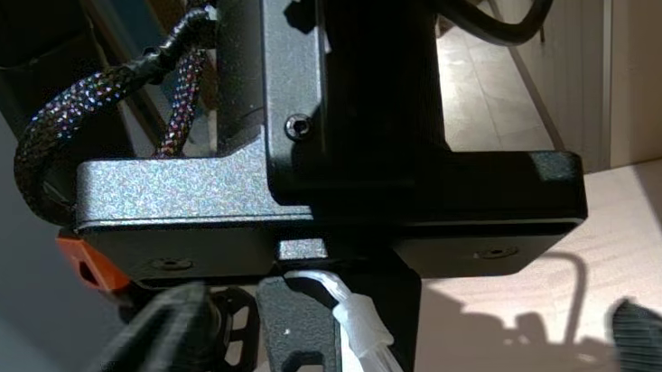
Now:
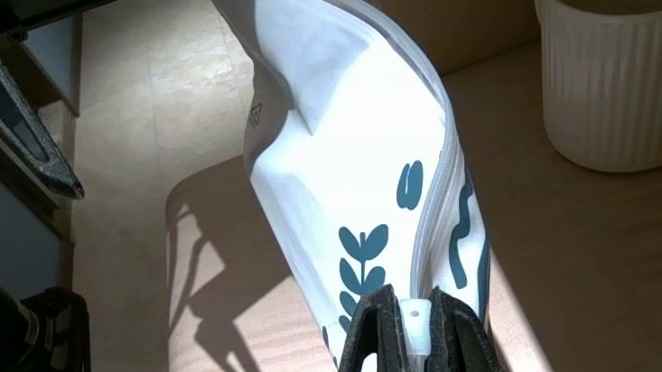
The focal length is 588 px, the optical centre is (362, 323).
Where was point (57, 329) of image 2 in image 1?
[234, 326]
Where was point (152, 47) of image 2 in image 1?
hidden
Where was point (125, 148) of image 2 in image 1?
hidden
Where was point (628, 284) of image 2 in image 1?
out of view
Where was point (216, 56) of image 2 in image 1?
hidden
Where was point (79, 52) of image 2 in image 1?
hidden
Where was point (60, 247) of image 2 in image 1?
hidden
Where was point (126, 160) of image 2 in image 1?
hidden
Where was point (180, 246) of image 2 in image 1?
hidden
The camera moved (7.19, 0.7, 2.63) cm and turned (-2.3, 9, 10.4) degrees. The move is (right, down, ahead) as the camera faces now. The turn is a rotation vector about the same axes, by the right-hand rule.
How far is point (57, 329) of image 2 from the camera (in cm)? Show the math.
Match in image 1: (234, 326)
Lens distortion: small
Without the rotation = (234, 326) rotated by (2.3, -9, -10.4) degrees = (134, 335)
Disparity in x = 134 − 57 = 77 px
Pixels from centre = 134 − 362 = -228 px
Depth = (focal length × move right − pixels from centre × move ahead) ÷ disparity = (588 × 7.19 − (-228) × 2.63) ÷ 77 = (4227.72 − (-599.64)) ÷ 77 = 4827.36 ÷ 77 = 62.7 cm
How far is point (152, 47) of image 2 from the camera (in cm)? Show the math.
Match in image 1: hidden, so can't triangulate
Estimated depth ≈ 254.1 cm
